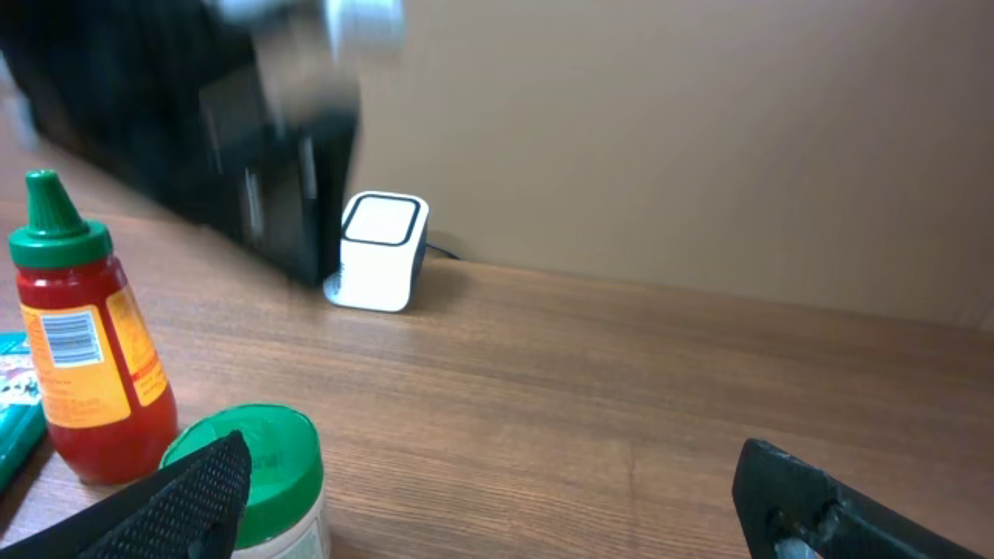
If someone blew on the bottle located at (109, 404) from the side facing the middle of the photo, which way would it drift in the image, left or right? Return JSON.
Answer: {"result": "left"}
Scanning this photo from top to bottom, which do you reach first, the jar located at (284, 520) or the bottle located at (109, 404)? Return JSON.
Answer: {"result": "the bottle"}
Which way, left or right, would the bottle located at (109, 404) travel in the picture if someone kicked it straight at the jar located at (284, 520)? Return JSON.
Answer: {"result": "right"}
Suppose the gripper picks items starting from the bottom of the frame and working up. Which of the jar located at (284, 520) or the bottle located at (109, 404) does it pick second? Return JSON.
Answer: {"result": "the bottle"}
